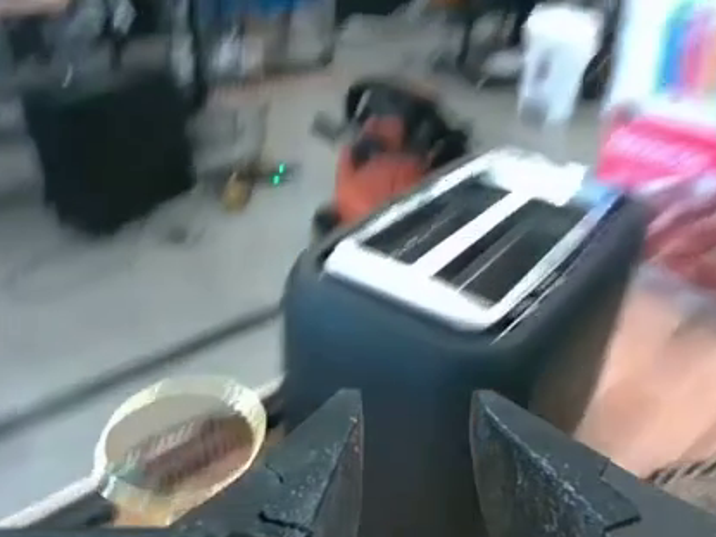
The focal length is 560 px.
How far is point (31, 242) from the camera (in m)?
2.21
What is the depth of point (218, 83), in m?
3.88
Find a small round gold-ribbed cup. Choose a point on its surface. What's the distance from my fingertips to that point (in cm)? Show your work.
Where the fingertips would meet: at (419, 414), depth ≈ 11.0 cm
Small round gold-ribbed cup: at (183, 434), depth ≈ 30.0 cm
Ahead = object depth - fingertip depth = 30.0 - 11.0 = 19.0 cm
Right of the fingertips ≈ -10.9 cm
Down from the fingertips ≈ 4.4 cm
Distance = sqrt(ahead^2 + right^2 + down^2) = sqrt(19.0^2 + (-10.9)^2 + 4.4^2) = 22.3 cm
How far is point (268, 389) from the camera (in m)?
0.43
